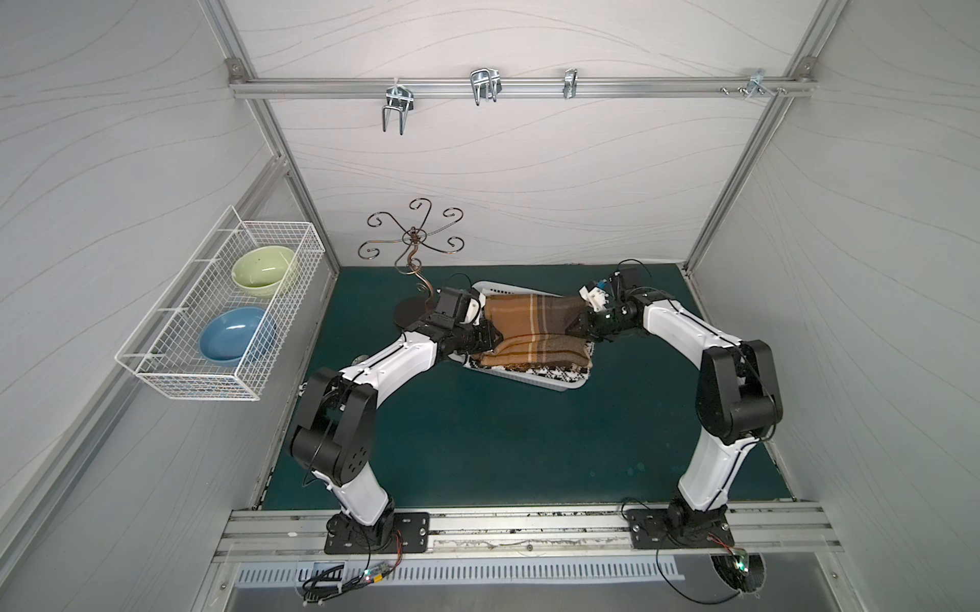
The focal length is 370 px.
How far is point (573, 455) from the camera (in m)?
0.86
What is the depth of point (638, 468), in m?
0.83
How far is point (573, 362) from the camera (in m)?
0.84
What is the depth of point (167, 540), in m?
0.62
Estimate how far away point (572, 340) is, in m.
0.87
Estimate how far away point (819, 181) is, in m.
0.79
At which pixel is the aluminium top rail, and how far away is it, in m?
(796, 87), 0.796 m
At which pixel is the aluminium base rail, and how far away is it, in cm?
(603, 534), 76.4 cm
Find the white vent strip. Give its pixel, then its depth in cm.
(405, 571), 71.3 cm
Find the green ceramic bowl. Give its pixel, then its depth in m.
(258, 271), 0.749 m
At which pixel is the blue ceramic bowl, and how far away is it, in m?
(238, 336), 0.677 m
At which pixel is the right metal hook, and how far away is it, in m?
(759, 85), 0.774 m
